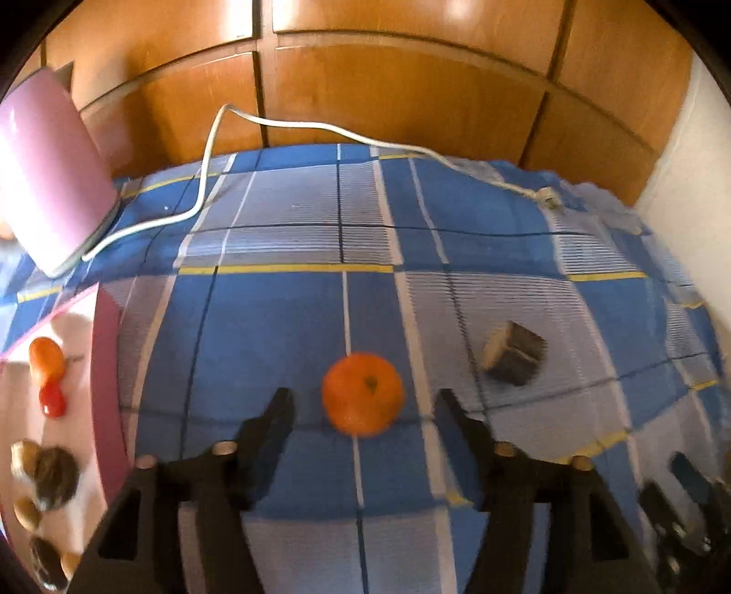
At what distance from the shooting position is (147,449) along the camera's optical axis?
10.8 centimetres

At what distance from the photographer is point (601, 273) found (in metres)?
0.209

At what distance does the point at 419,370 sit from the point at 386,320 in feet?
0.122

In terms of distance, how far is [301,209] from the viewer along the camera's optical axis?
0.738 feet

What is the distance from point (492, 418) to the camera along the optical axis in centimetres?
14.1

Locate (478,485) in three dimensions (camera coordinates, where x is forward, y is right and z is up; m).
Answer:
(0.063, 0.032, -0.046)

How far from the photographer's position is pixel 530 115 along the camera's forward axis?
0.886ft

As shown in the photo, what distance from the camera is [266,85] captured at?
236 mm

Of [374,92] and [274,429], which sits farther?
[374,92]

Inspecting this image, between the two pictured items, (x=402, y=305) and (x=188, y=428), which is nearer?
(x=188, y=428)

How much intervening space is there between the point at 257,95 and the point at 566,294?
1.316 feet

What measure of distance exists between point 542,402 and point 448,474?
0.079 metres

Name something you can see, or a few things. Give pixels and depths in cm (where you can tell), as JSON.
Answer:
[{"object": "orange", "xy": [363, 394], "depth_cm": 11.3}, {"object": "white cord", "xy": [293, 126]}, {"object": "pink appliance", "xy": [50, 183]}, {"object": "blue checked cloth", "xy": [283, 329], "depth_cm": 16.1}, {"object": "pink tray", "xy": [108, 366]}]

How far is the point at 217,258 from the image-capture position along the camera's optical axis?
18.7 cm

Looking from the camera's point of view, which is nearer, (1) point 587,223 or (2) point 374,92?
(2) point 374,92

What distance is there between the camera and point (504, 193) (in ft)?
0.767

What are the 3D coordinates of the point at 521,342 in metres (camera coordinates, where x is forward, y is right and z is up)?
(0.134, 0.086, -0.013)

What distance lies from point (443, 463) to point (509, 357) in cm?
6.5
